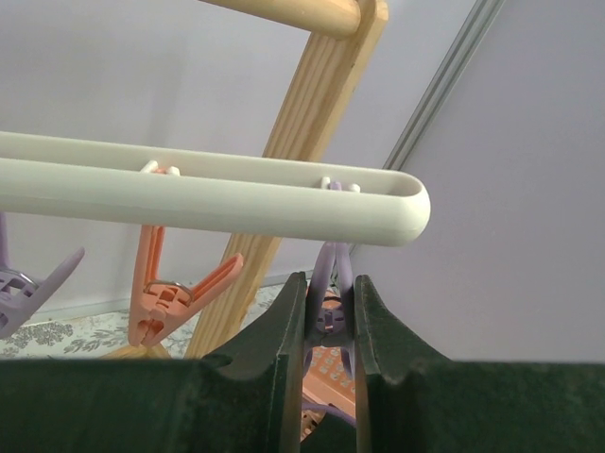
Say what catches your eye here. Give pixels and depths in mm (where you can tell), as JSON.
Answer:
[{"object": "wooden frame post", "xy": [313, 113], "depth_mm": 313}, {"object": "wall", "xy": [578, 190], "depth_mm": 597}, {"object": "hanger", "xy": [173, 193]}]

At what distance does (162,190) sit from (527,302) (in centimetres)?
71.0

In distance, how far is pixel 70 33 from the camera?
0.433 meters

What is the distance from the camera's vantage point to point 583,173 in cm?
59.0

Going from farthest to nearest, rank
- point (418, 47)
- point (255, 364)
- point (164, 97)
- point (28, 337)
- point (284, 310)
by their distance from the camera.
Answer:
point (418, 47) → point (28, 337) → point (164, 97) → point (284, 310) → point (255, 364)

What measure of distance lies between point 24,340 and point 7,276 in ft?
1.843

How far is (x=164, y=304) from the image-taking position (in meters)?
0.144

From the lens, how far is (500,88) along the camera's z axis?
2.244 ft

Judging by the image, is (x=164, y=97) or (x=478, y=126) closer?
(x=164, y=97)

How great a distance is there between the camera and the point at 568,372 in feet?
0.104

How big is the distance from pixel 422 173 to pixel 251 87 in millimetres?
406

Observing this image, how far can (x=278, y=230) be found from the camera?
0.112 metres

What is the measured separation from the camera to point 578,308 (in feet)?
1.975

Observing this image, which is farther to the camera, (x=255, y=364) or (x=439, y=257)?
(x=439, y=257)

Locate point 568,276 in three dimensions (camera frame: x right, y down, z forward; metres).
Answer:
(0.427, 0.080, 0.612)

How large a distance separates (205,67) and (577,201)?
1.901ft

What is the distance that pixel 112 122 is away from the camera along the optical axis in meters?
0.513

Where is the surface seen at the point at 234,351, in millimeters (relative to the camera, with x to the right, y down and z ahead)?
(-13, 24, 80)
